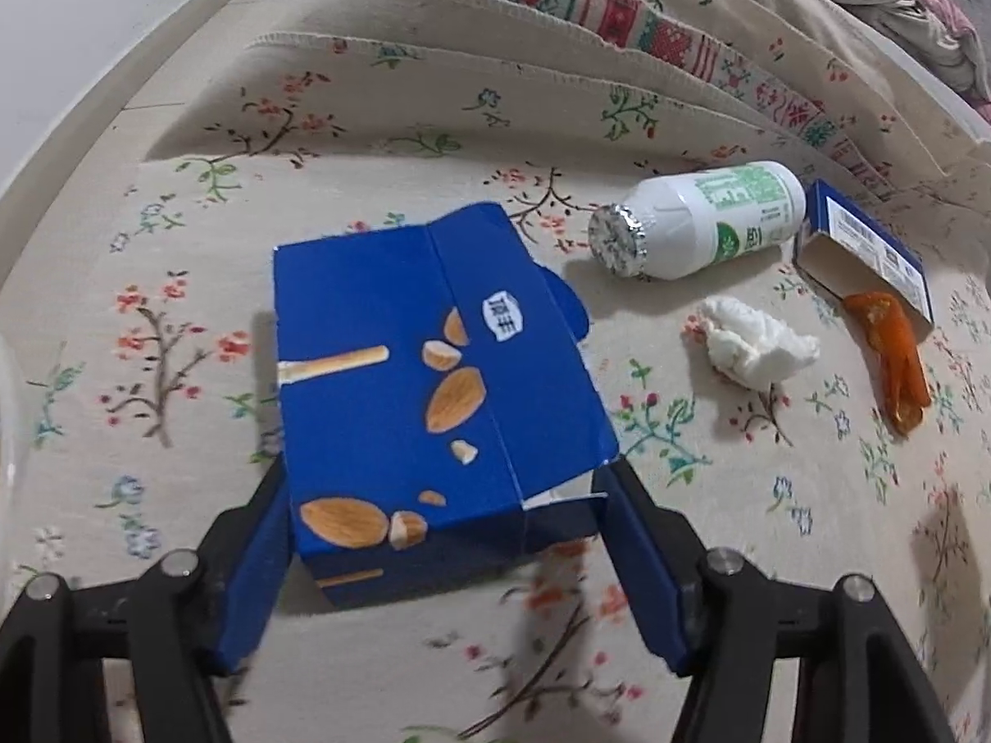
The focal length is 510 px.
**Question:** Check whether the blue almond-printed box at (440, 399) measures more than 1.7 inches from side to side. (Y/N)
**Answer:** Y.

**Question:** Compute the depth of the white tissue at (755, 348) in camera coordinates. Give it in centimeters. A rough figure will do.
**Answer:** That's 14 centimeters.

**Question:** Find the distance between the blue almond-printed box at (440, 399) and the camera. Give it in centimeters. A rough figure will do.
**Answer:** Looks like 11 centimeters.

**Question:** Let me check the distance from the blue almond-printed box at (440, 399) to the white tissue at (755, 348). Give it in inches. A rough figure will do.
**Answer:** It's about 4 inches.

